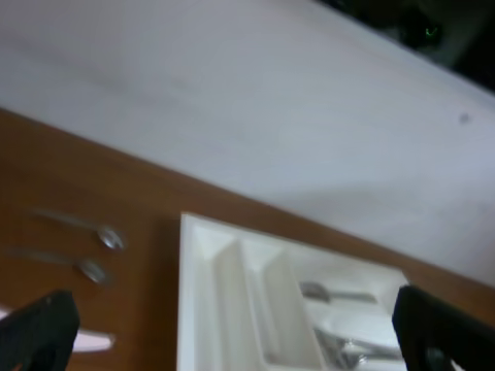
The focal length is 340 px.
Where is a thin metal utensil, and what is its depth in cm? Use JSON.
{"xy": [87, 266], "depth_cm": 41.4}
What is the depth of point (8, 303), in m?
0.341
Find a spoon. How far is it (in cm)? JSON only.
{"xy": [314, 290], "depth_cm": 54.7}
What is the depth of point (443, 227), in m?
0.783
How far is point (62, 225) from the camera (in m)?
0.452
